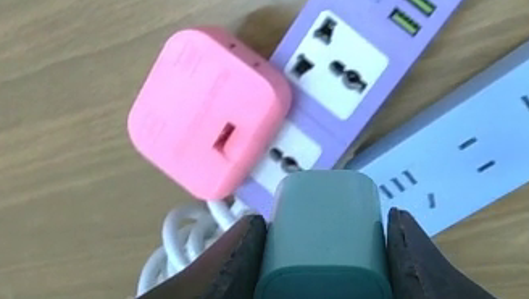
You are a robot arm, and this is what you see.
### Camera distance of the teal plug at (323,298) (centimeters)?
It's about 12.5 centimeters away.

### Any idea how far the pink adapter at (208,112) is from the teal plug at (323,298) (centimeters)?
My estimate is 15.4 centimeters.

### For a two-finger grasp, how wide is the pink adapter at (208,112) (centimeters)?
Around 5.7 centimeters, I'd say.

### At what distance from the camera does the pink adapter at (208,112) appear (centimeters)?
26.3 centimeters from the camera.

